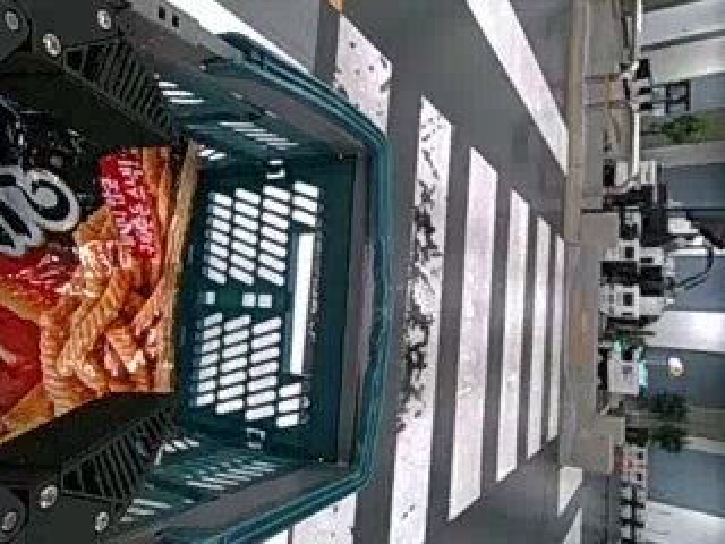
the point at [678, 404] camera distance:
40.6 ft
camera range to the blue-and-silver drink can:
no blue-and-silver drink can in view
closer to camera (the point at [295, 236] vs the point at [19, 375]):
the point at [19, 375]
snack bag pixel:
[107, 316]
